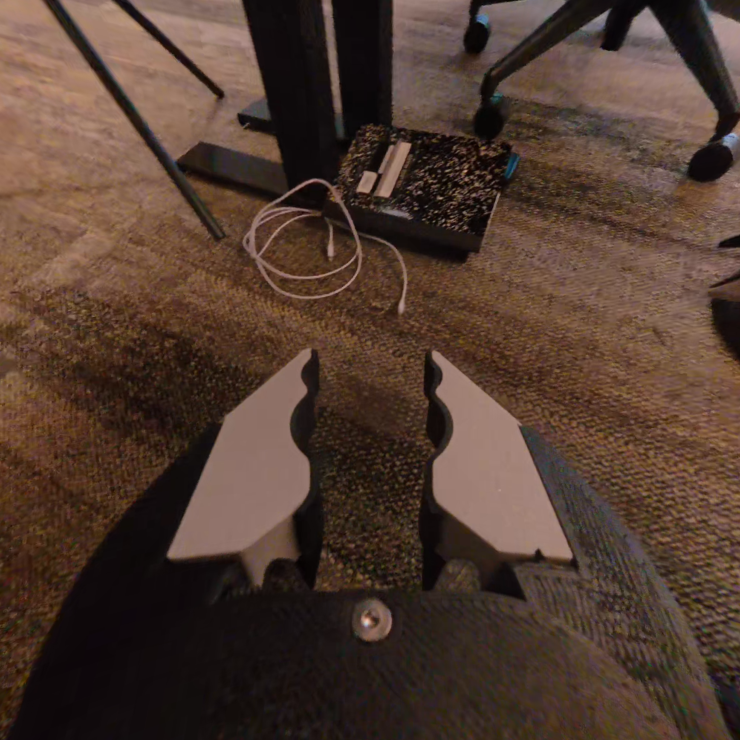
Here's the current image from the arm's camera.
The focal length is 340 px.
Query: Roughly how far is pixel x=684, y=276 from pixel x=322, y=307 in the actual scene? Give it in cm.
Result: 52.5 cm
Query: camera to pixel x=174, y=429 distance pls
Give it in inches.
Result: 16.2 in
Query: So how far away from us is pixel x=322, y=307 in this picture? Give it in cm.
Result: 49.7 cm
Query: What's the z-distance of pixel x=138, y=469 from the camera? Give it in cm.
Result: 38.6 cm
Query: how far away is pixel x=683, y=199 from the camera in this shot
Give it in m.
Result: 0.586 m
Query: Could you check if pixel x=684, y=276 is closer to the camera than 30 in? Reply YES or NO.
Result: YES
